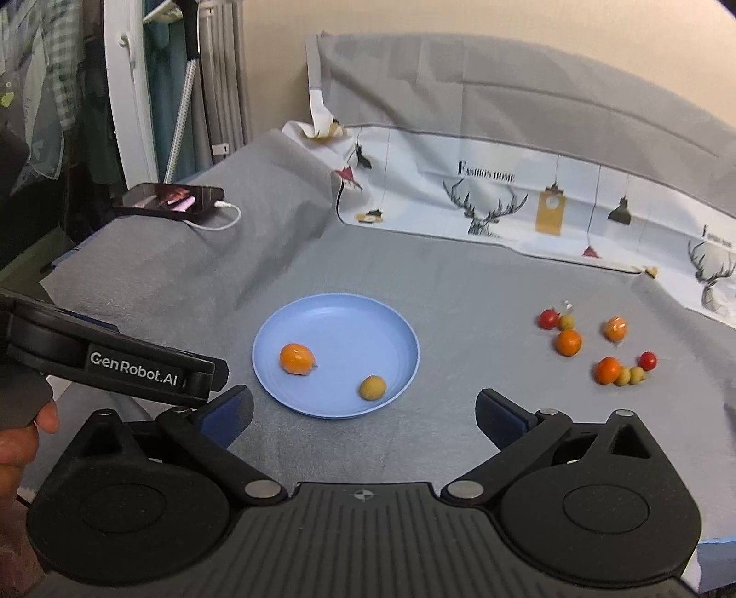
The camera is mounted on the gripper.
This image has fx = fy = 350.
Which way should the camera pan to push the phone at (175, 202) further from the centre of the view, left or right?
right
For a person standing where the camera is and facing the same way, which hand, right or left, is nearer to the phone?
left
